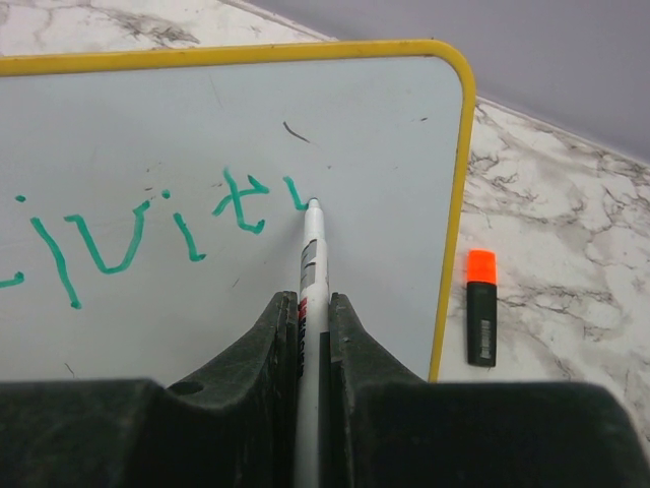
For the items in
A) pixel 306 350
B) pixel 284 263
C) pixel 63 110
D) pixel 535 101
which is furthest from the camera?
pixel 535 101

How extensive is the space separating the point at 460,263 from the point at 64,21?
18.97 inches

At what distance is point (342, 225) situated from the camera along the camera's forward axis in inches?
7.97

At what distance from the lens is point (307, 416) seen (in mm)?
108

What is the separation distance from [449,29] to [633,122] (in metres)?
0.232

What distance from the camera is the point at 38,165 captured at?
16.1 cm

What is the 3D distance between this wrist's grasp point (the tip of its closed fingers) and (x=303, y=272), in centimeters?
1.3

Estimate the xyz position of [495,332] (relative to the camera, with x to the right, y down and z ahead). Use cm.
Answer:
(14.8, 7.7, 37.9)

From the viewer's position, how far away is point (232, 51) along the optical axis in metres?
0.160

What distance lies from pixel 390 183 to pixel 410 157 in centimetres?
1.5

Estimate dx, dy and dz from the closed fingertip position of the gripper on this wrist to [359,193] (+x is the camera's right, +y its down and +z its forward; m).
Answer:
(0.018, -0.042, 0.048)

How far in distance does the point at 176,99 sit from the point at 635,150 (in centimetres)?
55.1

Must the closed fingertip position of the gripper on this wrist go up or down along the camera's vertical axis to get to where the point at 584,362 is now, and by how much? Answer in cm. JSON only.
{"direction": "down", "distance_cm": 8.7}

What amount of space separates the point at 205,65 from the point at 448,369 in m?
0.310

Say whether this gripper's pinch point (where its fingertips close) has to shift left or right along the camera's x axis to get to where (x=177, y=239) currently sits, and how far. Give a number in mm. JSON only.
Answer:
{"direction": "left", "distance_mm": 59}

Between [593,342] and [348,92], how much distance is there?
0.363m

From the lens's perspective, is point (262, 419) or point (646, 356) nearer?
point (262, 419)

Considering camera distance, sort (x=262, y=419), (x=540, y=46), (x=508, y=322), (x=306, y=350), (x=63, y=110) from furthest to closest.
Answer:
(x=540, y=46)
(x=508, y=322)
(x=63, y=110)
(x=306, y=350)
(x=262, y=419)

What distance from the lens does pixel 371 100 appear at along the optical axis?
0.179m

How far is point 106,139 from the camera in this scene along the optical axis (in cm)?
16.2

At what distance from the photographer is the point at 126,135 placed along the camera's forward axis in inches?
6.43

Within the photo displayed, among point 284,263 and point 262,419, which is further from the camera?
point 284,263

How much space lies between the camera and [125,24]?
0.480m

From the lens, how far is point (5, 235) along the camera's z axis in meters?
0.169

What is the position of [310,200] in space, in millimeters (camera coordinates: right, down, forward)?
(-6, -19, 192)

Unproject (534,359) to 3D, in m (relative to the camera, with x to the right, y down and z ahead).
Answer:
(0.187, 0.103, 0.387)

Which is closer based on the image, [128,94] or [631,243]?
[128,94]
